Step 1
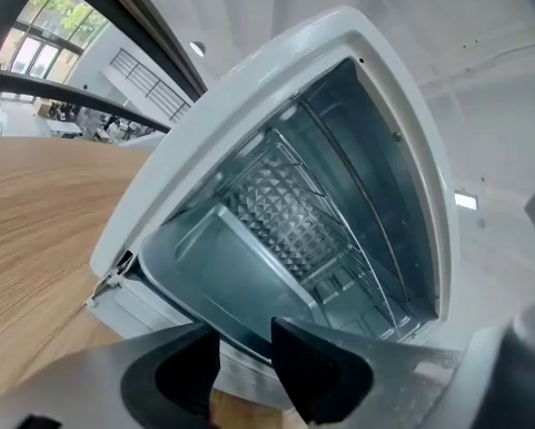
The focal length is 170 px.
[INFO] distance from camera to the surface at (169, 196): 3.3 inches
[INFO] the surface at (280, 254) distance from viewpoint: 14.7 inches
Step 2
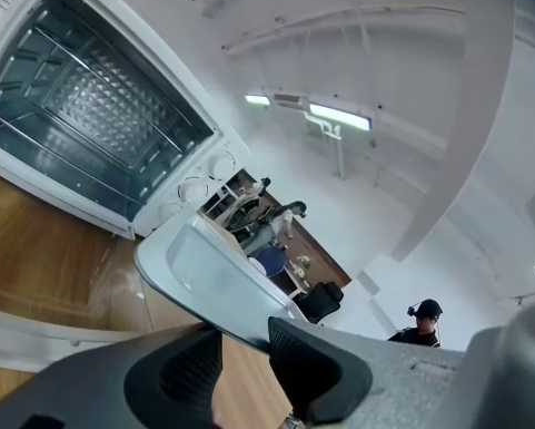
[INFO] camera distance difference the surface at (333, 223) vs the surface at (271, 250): 27.3 inches
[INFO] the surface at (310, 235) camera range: 130.3 inches
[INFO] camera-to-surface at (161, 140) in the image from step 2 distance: 13.9 inches
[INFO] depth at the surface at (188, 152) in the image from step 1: 2.9 inches
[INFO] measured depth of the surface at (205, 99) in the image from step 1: 2.7 inches
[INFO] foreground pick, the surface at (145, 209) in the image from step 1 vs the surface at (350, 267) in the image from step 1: the surface at (145, 209) in the image from step 1
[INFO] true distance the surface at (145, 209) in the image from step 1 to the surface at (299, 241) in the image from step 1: 13.0 inches
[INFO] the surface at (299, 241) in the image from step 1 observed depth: 14.6 inches
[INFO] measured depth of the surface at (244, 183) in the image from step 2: 182.5 inches
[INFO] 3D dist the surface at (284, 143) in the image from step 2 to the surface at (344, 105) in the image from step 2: 92.5 inches
